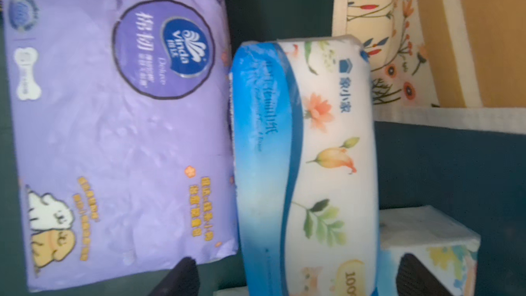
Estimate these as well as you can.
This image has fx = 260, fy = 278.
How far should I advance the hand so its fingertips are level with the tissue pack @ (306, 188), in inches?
1.3

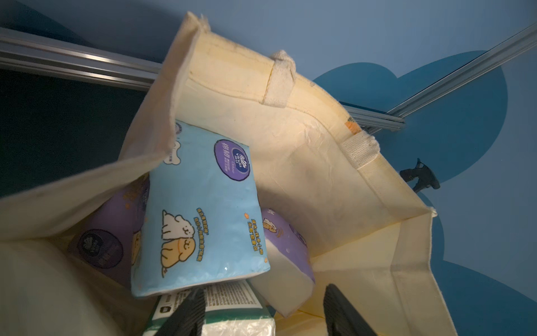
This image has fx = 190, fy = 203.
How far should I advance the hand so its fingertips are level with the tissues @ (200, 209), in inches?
2.4

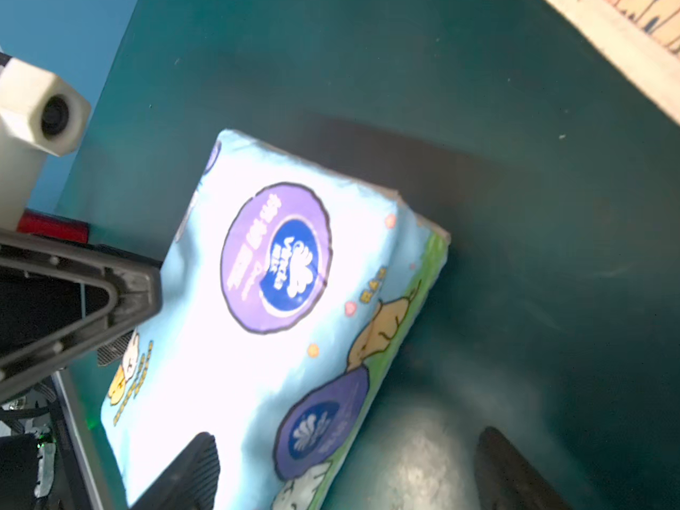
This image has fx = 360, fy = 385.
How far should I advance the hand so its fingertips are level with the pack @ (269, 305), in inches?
1.2

